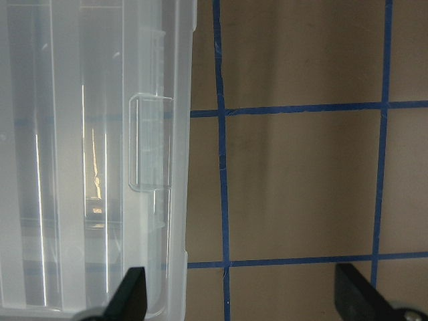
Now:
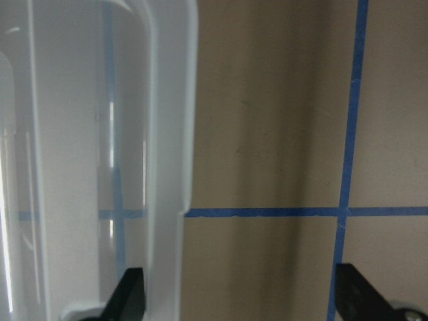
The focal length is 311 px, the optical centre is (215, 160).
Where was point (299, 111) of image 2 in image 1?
[349, 29]
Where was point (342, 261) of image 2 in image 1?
[386, 144]
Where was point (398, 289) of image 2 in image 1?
out of view
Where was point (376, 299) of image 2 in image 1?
on the gripper
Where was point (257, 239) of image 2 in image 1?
[322, 129]
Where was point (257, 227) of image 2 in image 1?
[321, 119]
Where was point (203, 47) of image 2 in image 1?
out of view
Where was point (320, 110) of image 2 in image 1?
[364, 28]
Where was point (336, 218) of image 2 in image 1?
[380, 110]
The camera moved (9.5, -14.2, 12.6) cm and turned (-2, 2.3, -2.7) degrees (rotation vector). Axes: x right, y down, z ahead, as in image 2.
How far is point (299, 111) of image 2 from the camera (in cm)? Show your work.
Match in image 1: (349, 29)
Lens distortion: small
With the camera's turn undone = (349, 29) rotated by (2, -2.3, 2.7) degrees = (343, 25)
Parallax in y = 25 - 111 = -86 px
Pixels from centre = 25 - 160 = -135 px
Depth = (focal length * move down - pixels from centre * move ahead) / parallax = (311 * (-14.2) - (-135) * 12.6) / (-86) = (-4416.2 - (-1701)) / (-86) = -2715.2 / (-86) = 31.6 cm
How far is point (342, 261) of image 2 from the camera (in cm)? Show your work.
Match in image 1: (386, 144)
Lens distortion: small
With the camera's turn undone = (386, 144) rotated by (2, -2.3, 2.7) degrees = (371, 141)
Parallax in y = 141 - 261 = -120 px
Pixels from centre = 141 - 160 = -19 px
Depth = (focal length * move down - pixels from centre * move ahead) / parallax = (311 * (-14.2) - (-19) * 12.6) / (-120) = (-4416.2 - (-239.4)) / (-120) = -4176.8 / (-120) = 34.8 cm
